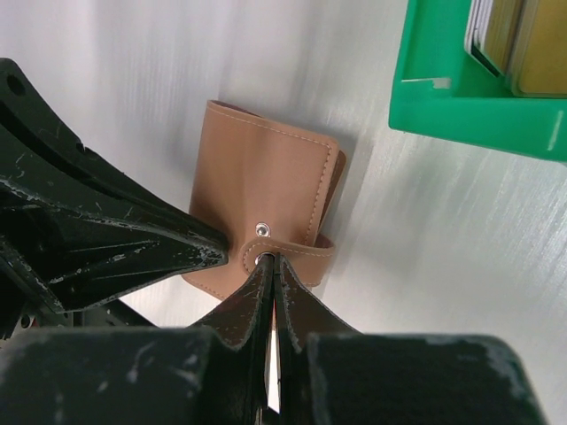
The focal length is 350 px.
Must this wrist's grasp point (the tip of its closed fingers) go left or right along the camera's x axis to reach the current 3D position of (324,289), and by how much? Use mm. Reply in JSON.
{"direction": "right", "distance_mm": 25}

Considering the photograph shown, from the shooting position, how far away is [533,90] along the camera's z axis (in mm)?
110

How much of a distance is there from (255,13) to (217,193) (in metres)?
0.090

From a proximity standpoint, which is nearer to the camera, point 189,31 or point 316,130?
point 316,130

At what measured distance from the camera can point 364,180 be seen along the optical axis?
0.519 ft

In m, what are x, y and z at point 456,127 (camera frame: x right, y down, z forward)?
(0.042, -0.021, 0.084)

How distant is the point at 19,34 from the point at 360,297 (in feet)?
1.050

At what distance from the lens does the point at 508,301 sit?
0.455 feet

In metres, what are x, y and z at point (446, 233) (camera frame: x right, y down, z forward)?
(0.069, 0.008, 0.146)

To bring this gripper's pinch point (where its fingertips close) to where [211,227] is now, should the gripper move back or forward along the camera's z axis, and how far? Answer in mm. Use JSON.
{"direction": "forward", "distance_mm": 26}

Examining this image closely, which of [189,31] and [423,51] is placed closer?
[423,51]

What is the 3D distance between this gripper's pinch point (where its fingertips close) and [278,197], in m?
0.031

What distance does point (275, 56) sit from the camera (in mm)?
167

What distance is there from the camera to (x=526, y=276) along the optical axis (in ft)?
0.439

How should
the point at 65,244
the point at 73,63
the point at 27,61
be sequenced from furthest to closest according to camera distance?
the point at 27,61 → the point at 73,63 → the point at 65,244

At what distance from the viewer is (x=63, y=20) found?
23.9 centimetres

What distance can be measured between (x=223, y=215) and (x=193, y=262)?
28 millimetres

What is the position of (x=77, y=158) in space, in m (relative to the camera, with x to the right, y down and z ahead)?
(-0.085, -0.023, 0.142)

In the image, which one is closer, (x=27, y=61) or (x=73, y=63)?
(x=73, y=63)

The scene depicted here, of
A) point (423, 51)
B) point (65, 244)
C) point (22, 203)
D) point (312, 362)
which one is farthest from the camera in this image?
point (65, 244)

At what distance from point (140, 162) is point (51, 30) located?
123 mm

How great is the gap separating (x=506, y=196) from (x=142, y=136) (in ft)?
0.672

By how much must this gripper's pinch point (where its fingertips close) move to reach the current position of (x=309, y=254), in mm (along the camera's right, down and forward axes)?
(16, -2, 11)

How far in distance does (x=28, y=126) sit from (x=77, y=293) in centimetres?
7.8

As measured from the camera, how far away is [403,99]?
108mm

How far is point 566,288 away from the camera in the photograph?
5.05 inches

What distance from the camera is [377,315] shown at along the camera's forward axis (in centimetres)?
16.9
